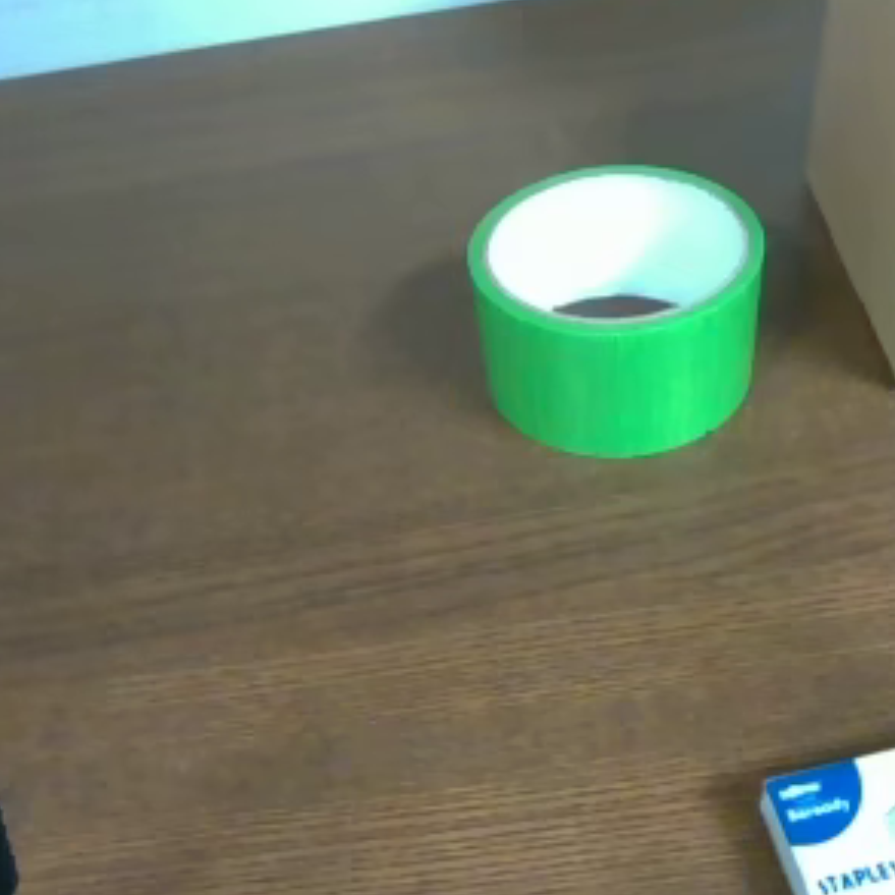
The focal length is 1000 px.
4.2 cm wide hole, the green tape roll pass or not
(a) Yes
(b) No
(b)
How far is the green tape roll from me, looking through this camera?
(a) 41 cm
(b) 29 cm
(b)
